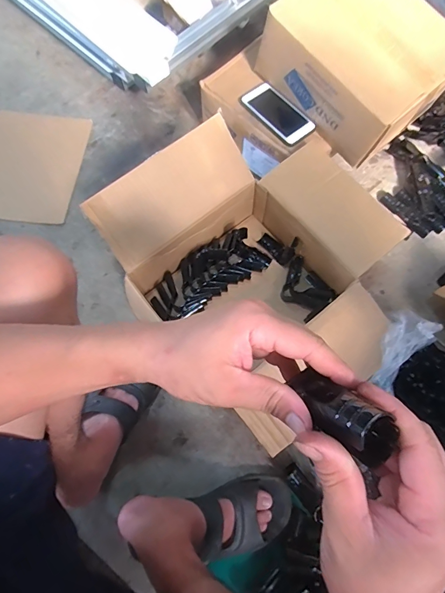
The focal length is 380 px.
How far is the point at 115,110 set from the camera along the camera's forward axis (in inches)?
37.52

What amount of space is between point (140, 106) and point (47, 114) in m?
0.236

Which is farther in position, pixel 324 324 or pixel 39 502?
pixel 324 324

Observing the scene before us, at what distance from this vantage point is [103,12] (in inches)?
50.73

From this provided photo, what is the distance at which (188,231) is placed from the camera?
0.709 meters

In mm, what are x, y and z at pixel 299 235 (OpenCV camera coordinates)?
(153, -121, 746)

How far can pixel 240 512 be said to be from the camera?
62.3 centimetres

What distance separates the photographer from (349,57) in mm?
705

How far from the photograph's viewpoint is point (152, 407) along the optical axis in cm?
72.9

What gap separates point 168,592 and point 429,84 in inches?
36.14

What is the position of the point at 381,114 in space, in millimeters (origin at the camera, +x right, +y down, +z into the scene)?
(285, -327, 676)

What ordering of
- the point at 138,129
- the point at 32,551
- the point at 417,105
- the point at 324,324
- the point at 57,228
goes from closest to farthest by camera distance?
the point at 32,551
the point at 324,324
the point at 417,105
the point at 57,228
the point at 138,129

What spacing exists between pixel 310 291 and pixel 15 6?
1143mm

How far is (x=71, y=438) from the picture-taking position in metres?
0.521

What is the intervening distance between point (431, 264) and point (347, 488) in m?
0.734

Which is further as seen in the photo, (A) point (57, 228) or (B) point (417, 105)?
(A) point (57, 228)

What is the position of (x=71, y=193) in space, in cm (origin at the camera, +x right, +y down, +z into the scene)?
(-34.9, -23.7, 87.2)

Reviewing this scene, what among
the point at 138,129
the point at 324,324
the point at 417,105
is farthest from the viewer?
the point at 138,129

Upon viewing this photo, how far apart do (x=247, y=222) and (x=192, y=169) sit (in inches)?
7.92

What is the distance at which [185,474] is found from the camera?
0.692 m

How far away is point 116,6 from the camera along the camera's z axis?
3.928 feet

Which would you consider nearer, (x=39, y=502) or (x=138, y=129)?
(x=39, y=502)

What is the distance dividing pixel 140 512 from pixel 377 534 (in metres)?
0.486
